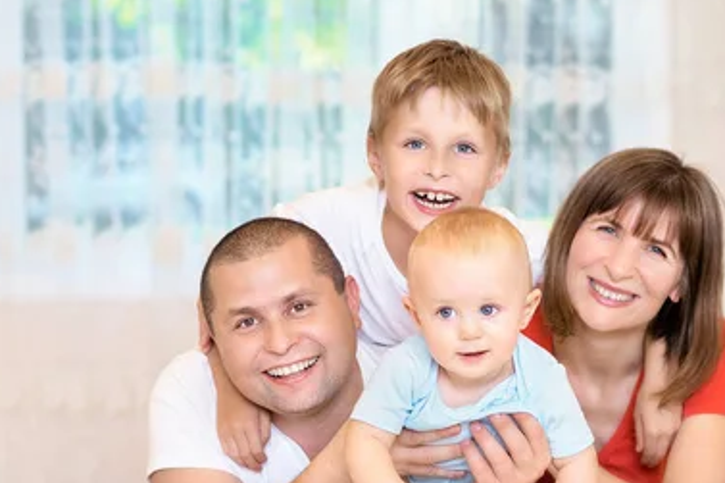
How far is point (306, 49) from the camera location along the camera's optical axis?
14.1ft

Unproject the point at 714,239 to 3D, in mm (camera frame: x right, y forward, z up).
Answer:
(515, 2261, 3)

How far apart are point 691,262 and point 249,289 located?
25.4 inches

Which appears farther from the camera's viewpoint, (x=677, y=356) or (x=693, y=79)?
(x=693, y=79)

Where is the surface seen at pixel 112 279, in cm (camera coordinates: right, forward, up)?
(-70, 431, -11)

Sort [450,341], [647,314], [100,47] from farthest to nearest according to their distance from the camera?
[100,47], [647,314], [450,341]

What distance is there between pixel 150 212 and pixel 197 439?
2.10 m

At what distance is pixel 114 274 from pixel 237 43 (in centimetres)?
72

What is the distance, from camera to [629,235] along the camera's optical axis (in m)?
2.24

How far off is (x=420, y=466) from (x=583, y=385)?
475 millimetres

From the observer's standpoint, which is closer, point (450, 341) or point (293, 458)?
point (450, 341)

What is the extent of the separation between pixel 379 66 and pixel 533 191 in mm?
550

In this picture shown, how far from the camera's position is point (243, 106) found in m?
4.28

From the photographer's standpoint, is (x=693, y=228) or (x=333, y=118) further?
(x=333, y=118)

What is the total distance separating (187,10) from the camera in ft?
14.0

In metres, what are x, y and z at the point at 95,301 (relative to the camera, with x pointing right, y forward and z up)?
(-0.74, 4.31, -0.17)

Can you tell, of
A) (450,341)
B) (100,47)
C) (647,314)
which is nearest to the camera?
(450,341)

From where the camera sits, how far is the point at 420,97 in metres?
2.49

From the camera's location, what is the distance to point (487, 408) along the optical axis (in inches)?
78.6

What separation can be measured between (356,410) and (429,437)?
102 mm

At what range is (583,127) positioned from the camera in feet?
14.1

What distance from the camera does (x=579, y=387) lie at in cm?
239

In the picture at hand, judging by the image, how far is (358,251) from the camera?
8.68 feet
